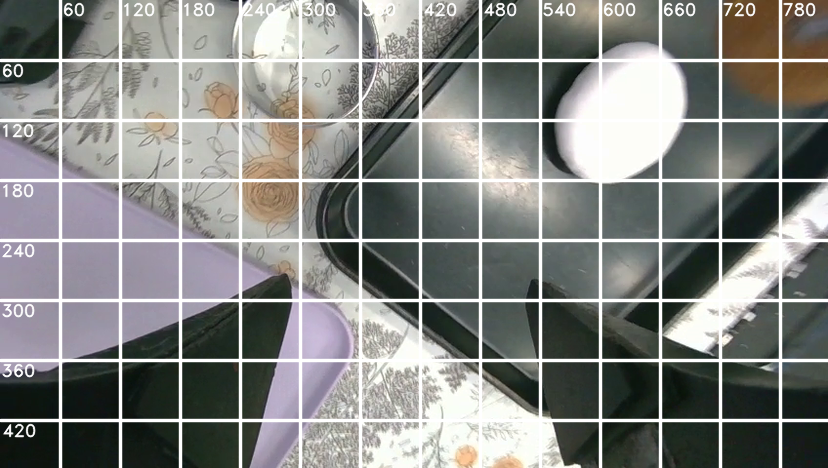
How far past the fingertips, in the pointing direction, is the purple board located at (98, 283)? 0.058 meters
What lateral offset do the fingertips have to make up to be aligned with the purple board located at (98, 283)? left by 0.189 meters
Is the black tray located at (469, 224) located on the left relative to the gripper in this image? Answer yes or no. no
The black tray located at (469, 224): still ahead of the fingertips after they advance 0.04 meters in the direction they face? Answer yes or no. yes
